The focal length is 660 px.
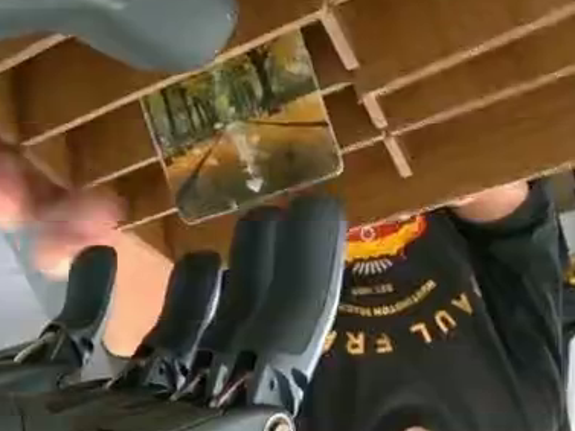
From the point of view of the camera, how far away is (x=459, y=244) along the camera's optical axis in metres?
0.81

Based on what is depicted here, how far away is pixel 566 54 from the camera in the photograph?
179 mm

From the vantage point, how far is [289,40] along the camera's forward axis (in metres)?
0.18

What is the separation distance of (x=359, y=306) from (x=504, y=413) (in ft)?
0.72

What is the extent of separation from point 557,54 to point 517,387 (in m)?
0.69

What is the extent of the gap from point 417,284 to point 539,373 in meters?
0.20

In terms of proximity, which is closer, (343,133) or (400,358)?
(343,133)

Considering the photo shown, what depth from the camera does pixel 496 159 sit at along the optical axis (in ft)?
0.70

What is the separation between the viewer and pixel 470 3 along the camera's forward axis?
17.0 centimetres

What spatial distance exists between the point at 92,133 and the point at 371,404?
0.57 meters

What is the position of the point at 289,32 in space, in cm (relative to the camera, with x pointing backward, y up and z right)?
(-17.6, 4.7, 0.0)

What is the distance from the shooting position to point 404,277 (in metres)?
0.76

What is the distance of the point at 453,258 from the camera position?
2.590 feet

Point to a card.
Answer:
[244,125]

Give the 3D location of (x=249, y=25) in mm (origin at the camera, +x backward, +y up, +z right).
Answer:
(-171, 48, -10)

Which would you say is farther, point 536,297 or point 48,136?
point 536,297

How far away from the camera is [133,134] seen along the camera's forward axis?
0.703 ft
